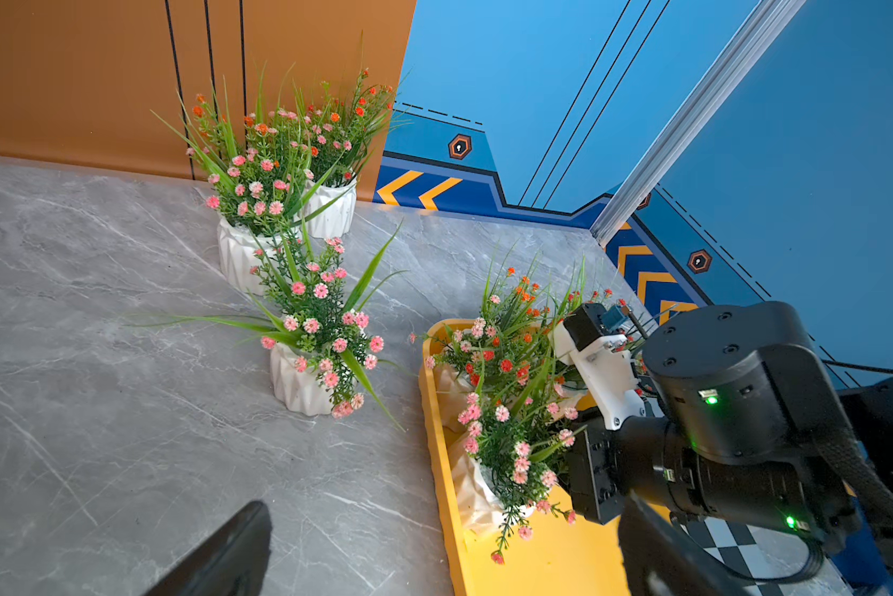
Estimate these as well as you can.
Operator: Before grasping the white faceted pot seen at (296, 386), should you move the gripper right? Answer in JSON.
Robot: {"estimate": false}
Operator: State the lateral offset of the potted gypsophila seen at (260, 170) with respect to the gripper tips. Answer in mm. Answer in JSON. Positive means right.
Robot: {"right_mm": -178}
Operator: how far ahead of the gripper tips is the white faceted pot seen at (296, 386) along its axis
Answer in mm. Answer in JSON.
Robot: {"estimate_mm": 210}
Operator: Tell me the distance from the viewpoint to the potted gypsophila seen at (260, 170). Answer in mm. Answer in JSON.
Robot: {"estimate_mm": 343}
